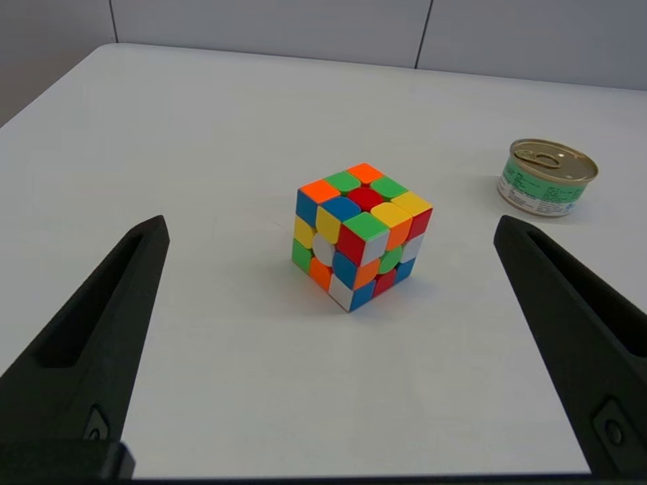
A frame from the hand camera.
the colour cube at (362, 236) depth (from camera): 0.227 meters
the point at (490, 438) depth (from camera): 0.206 meters
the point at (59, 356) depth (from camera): 0.072 meters
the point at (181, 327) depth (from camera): 0.237 meters
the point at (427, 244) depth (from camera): 0.326 meters
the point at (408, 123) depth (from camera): 0.490 meters
